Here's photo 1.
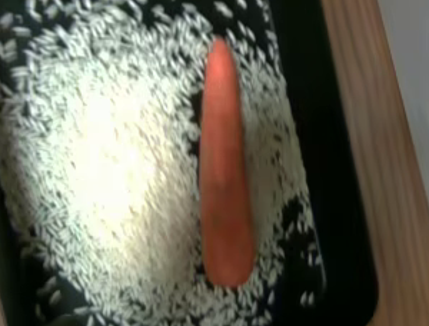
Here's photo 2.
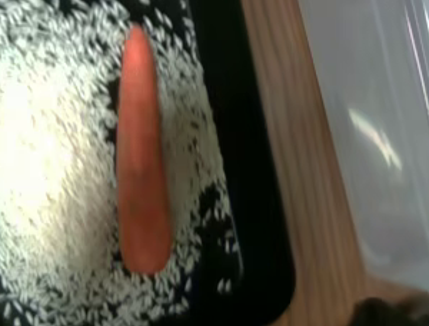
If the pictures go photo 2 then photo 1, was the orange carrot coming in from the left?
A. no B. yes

B. yes

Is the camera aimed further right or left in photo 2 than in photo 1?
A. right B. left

A. right

